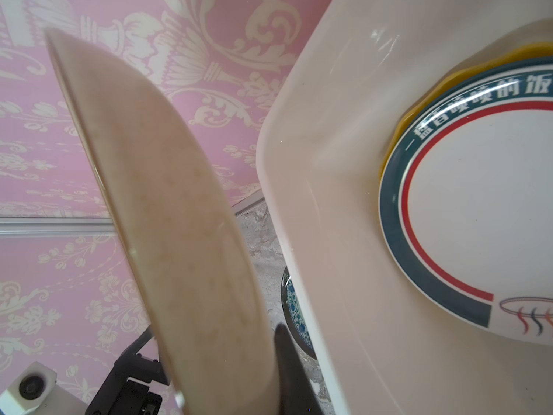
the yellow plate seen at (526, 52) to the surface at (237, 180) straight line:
42.7cm.
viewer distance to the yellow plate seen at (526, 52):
20.6cm.
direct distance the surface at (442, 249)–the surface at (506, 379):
11.7cm.
